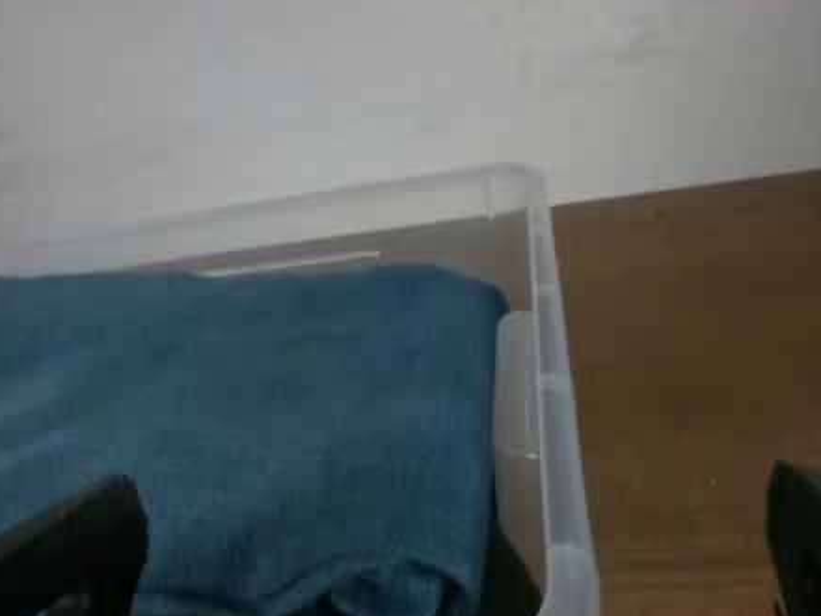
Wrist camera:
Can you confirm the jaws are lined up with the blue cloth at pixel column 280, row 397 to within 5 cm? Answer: no
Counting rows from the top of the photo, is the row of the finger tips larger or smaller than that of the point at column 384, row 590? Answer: smaller
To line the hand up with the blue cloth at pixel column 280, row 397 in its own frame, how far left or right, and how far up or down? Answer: left by 62 mm, down by 73 mm
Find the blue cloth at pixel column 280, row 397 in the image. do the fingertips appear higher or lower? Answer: lower
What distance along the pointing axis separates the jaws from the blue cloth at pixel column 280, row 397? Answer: 133 mm
